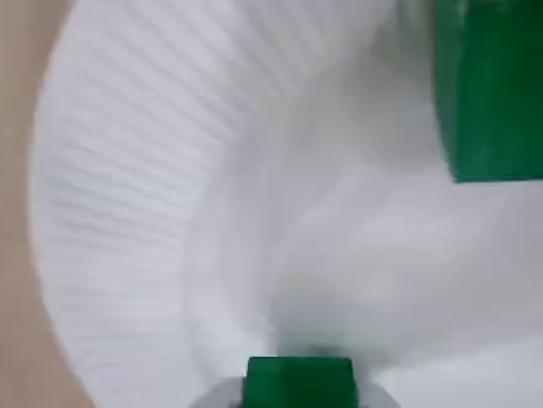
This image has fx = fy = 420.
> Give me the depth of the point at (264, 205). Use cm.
9.2
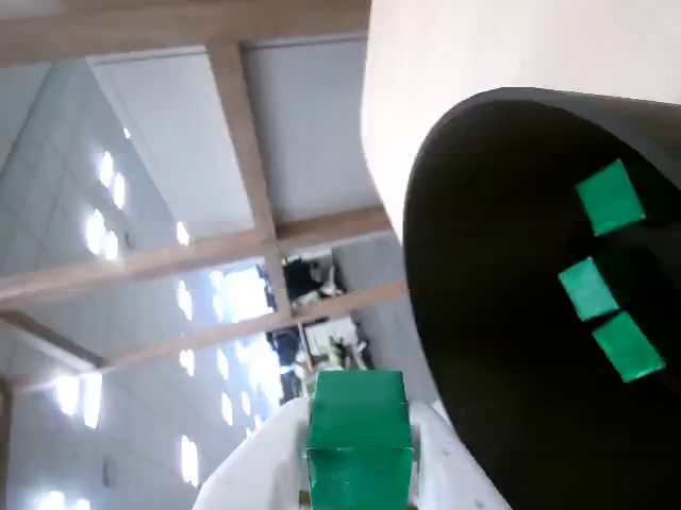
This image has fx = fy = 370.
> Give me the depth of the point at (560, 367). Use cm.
16.2
